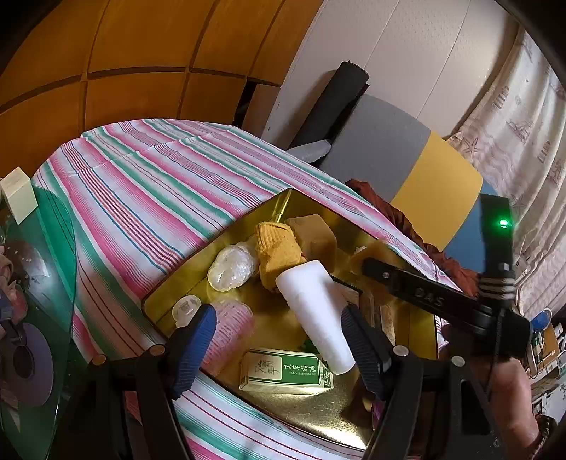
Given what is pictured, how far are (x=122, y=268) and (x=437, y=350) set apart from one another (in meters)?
0.36

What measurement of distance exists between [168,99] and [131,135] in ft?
0.95

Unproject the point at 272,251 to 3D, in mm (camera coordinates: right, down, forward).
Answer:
(-5, 4, 197)

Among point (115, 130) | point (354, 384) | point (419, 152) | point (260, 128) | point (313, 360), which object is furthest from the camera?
point (260, 128)

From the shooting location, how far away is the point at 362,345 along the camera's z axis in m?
0.08

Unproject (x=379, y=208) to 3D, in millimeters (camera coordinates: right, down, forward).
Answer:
(282, -106, 551)

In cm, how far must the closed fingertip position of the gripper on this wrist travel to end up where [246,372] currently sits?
5.6

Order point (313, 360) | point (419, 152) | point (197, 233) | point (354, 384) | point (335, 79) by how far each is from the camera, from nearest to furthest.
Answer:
point (313, 360) → point (354, 384) → point (197, 233) → point (419, 152) → point (335, 79)

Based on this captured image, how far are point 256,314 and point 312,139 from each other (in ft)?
3.34

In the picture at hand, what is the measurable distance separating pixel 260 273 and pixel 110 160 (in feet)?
1.18

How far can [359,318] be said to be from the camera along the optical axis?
9.5 cm

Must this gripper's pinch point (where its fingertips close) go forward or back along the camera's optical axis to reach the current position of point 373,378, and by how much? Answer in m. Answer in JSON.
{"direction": "back", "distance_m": 0.063}

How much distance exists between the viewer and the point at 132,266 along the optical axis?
0.614ft

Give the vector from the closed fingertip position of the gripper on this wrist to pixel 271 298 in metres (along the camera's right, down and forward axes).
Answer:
(-0.007, 0.019, 0.094)

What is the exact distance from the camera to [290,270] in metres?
0.17

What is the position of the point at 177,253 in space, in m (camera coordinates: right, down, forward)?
(-0.111, 0.007, 0.222)

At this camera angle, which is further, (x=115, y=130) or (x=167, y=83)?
(x=167, y=83)

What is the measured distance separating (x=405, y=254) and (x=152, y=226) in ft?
1.51

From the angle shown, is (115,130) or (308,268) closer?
(308,268)

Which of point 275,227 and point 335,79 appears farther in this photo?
point 335,79

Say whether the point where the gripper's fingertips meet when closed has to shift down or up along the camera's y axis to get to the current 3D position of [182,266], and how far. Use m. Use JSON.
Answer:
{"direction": "up", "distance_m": 0.020}

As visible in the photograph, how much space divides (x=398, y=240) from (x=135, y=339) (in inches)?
19.42

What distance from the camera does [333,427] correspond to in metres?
0.14

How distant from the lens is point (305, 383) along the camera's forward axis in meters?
0.14

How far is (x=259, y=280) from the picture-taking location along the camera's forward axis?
0.768 feet

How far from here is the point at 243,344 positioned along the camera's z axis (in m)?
0.15

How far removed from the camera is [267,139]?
4.354ft
